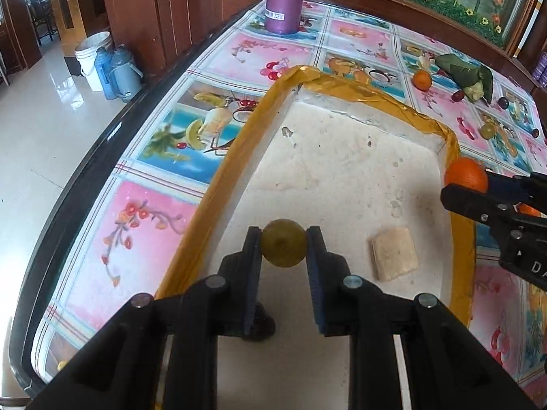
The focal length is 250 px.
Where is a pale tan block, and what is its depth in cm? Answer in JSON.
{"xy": [394, 253], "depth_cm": 14.9}
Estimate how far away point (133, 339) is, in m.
0.05
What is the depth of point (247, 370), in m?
0.12
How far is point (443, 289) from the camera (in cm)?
15.3
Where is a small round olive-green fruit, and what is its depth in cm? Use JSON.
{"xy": [284, 243], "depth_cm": 10.8}
